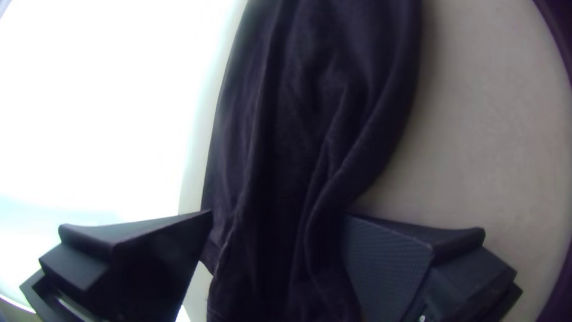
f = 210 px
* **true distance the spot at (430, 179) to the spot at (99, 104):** 56 centimetres.
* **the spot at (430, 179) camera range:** 6 centimetres.
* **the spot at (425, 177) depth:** 6 centimetres.
